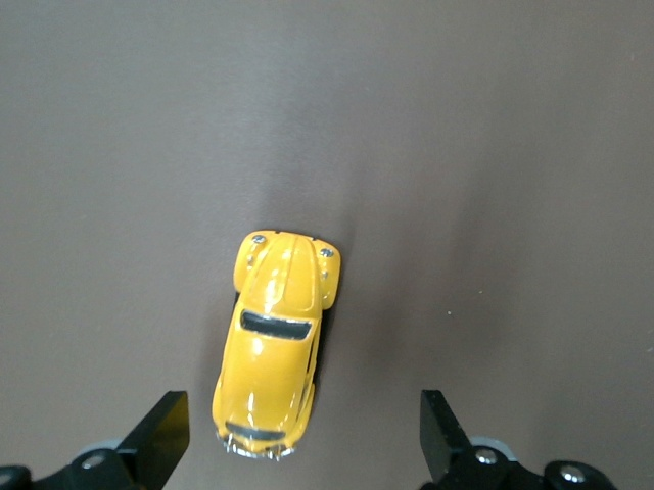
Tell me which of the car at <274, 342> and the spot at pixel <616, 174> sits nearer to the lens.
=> The car at <274, 342>.
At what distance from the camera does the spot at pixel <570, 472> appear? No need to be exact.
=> About 0.09 meters.
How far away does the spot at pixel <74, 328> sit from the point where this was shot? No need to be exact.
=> About 0.20 meters.
